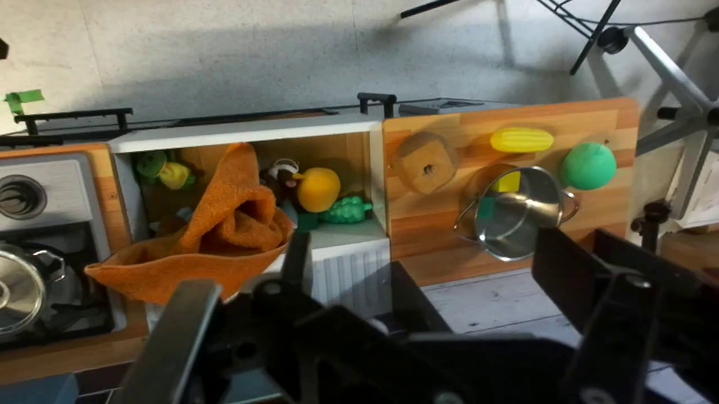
- does the camera sit more than 75 cm from the spot at pixel [608, 253]
Return a boolean.
- False
- Between the spot at pixel [216, 154] and the spot at pixel [452, 90], which is nearer the lens?
- The spot at pixel [216, 154], it seems.
- I want the one farther from the camera, the spot at pixel [403, 261] or the spot at pixel [433, 100].
- The spot at pixel [433, 100] lies farther out.
- how far away is the spot at pixel [509, 99] from the camera in this shot
Measure in centimeters.
- Estimated at 111.5 cm.
- Along the viewing direction, how far away is the spot at pixel [265, 128] in centimeters?
- I'd estimate 49.9 cm.
- What is the distance between the spot at pixel [216, 154] and the spot at pixel [433, 100], measured point to point in centimeters?
- My estimate is 64.1 cm.
